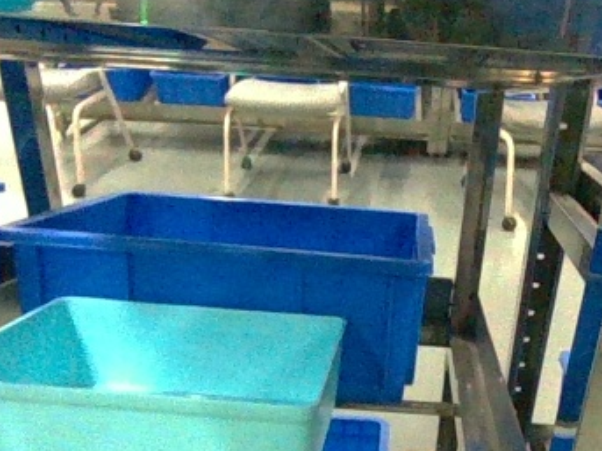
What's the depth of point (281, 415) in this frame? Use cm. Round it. 54 centimeters
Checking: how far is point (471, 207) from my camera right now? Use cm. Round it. 98 centimeters
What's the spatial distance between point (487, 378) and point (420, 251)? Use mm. 183 millimeters
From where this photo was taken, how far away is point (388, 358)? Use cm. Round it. 79 centimeters
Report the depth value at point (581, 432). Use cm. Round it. 29 centimeters
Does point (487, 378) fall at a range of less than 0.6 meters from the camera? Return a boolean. false
